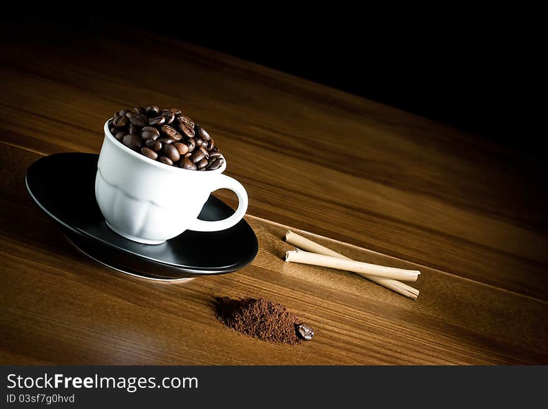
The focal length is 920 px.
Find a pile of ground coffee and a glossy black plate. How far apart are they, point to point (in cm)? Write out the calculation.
Pile of ground coffee: at (259, 319), depth: about 57.9 cm
Glossy black plate: at (125, 254), depth: about 55.8 cm
Difference across the image: about 9.2 cm
Depth difference = 57.9 - 55.8 = 2.1 cm
Total distance = sqrt(difference across the image^2 + depth difference^2) = sqrt(9.2^2 + 2.1^2) = 9.4 cm
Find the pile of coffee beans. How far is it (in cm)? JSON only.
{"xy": [167, 137], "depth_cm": 55.5}
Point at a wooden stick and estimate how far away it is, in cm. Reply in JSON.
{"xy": [331, 253], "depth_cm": 68.6}
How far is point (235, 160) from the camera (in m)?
0.832
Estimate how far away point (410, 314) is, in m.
0.663
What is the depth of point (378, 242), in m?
0.764
